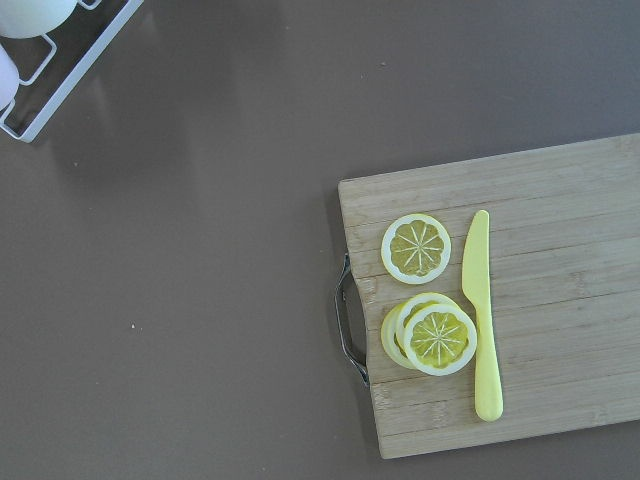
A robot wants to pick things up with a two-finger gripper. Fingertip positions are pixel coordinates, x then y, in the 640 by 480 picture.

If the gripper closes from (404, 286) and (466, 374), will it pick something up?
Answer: Yes

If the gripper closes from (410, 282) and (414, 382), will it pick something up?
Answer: Yes

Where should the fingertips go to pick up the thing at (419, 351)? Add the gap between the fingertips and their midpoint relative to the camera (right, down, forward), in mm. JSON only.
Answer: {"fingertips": [[377, 331], [479, 334]], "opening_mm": 85, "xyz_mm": [90, 76, 388]}

